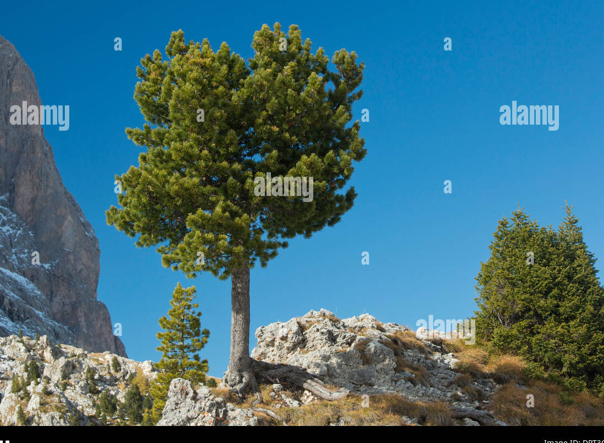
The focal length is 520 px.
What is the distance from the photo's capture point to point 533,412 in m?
20.0

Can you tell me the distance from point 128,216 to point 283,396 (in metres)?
8.35

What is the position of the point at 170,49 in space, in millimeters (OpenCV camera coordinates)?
(-5006, -6551, 19520)

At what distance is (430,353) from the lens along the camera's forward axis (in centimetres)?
2662

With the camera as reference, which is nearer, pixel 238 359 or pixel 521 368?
pixel 238 359

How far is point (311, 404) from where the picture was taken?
17.6m

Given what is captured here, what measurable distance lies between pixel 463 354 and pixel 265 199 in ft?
49.9

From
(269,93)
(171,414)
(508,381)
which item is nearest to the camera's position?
(171,414)

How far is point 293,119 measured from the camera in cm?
1794

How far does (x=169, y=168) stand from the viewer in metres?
17.6

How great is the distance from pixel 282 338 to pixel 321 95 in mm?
12066

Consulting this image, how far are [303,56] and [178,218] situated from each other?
764cm

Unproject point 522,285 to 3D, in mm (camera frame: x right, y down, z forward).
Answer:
(11620, 3357, 27982)

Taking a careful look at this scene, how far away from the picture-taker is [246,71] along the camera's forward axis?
61.6ft

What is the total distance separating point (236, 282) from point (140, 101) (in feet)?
25.1

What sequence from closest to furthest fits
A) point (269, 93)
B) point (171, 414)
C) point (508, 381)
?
point (171, 414), point (269, 93), point (508, 381)

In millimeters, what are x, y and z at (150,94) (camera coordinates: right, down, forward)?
(-5646, -4760, 19137)

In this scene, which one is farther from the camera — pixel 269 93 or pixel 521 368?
pixel 521 368

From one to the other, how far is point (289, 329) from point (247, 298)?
657 cm

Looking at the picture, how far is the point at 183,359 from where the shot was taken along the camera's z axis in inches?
1768

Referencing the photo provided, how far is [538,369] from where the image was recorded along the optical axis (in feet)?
80.7

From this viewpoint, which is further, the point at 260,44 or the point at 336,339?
the point at 336,339

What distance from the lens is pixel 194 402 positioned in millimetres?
15106
